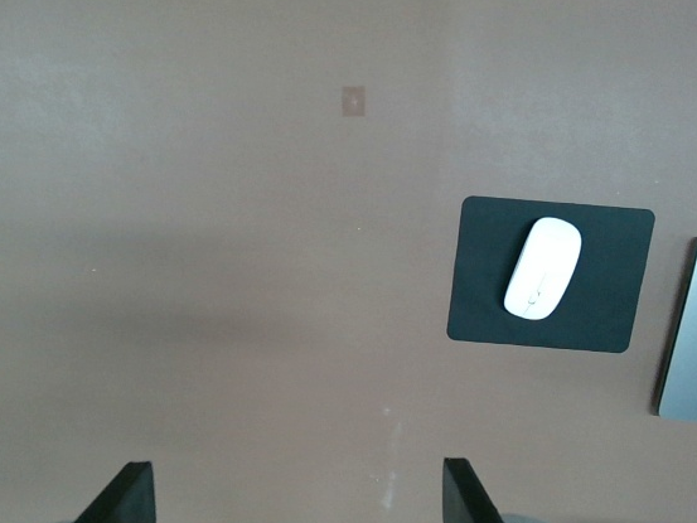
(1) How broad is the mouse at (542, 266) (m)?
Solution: 0.059m
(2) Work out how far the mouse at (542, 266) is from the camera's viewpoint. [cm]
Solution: 51.2cm
